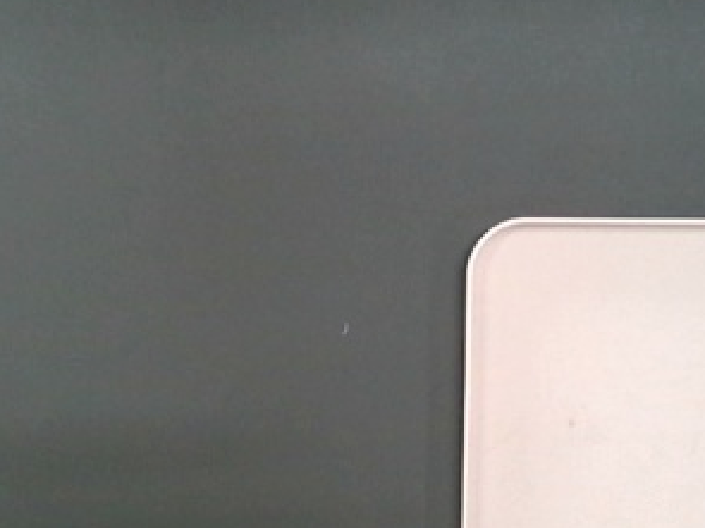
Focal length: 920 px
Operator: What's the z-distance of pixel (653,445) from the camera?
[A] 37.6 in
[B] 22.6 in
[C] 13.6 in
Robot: [B] 22.6 in
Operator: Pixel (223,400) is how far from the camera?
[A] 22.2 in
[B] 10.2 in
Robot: [A] 22.2 in
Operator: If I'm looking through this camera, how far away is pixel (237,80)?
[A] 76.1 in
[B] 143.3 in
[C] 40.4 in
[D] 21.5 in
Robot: [D] 21.5 in
